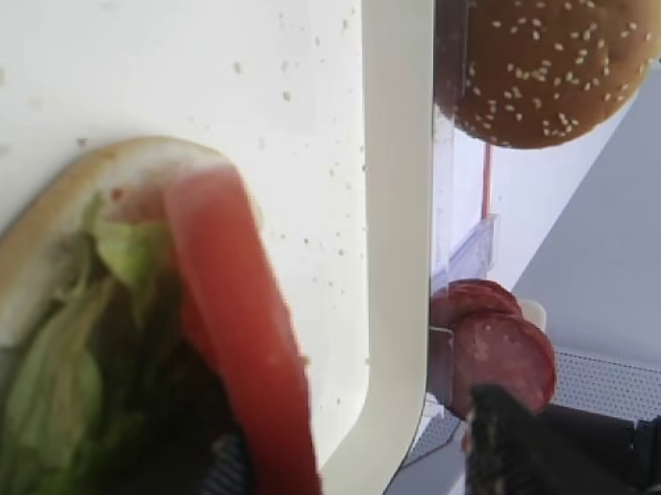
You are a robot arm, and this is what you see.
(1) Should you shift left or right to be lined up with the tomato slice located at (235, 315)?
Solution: left
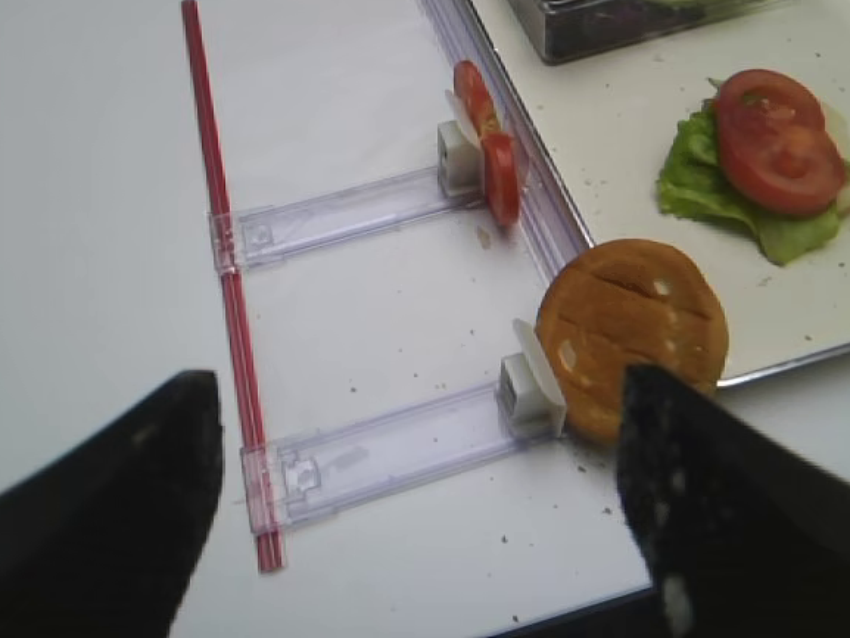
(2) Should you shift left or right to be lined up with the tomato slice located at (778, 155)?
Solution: right
